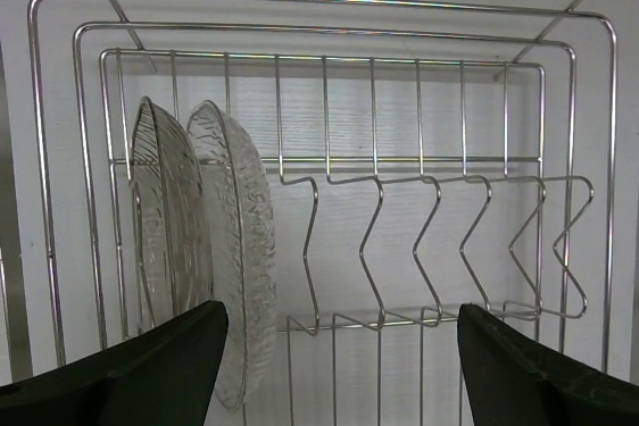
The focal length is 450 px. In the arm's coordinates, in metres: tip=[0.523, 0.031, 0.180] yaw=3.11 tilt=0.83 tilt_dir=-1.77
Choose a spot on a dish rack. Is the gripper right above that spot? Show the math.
Dish rack: at (421, 128)
Spot straight below the gripper: (306, 270)
Error right in the image ≈ 0.080 m
Error up in the image ≈ 0.100 m
Image right, in the arm's axes = (cos(yaw), sin(yaw)) = (cos(3.11), sin(3.11)) = (-1.000, 0.032)
Image up, in the arm's axes = (-sin(yaw), cos(yaw)) = (-0.032, -1.000)
Move = error right × image right + error up × image up = 0.080 × (-1.000, 0.032) + 0.100 × (-0.032, -1.000) = (-0.083, -0.097) m
New position = tip + move = (0.523, 0.031) + (-0.083, -0.097) = (0.440, -0.066) m
Distance to move = √((-0.083)² + (-0.097)²) = 0.128 m
Lined up (within 0.02 m)? 0.128 ≥ 0.02, so no
